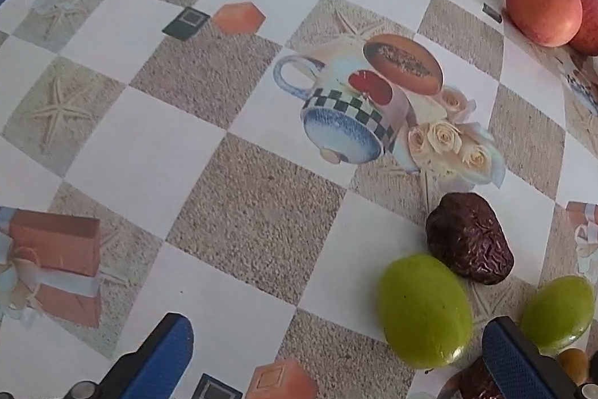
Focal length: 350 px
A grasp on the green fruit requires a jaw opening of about 3.9 centimetres.
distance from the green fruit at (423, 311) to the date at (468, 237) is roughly 4.0 centimetres
